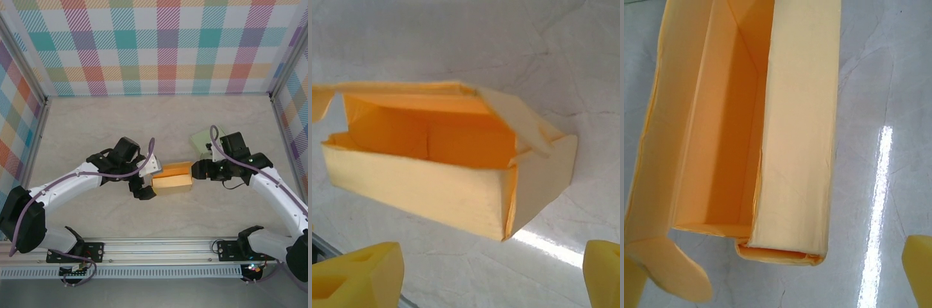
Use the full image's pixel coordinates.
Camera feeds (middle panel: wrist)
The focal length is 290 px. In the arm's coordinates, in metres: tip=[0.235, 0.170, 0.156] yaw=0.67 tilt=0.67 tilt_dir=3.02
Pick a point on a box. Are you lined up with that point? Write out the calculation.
Box: pixel (439, 182)
Spot straight below the gripper: (586, 191)
Offset right in the image ≈ -0.054 m
Offset up in the image ≈ 0.016 m
Image right, in the arm's axes = (cos(yaw), sin(yaw)) = (cos(0.67), sin(0.67)) = (0.784, 0.621)
Image up, in the arm's axes = (-sin(yaw), cos(yaw)) = (-0.621, 0.784)
Move = offset right × image right + offset up × image up = -0.054 × (0.784, 0.621) + 0.016 × (-0.621, 0.784) = (-0.052, -0.021) m
New position = tip + move = (0.235, 0.170) + (-0.052, -0.021) = (0.183, 0.149) m
Length of the move = √((-0.052)² + (-0.021)²) = 0.056 m
Lined up (within 0.02 m)? 0.056 ≥ 0.02, so no
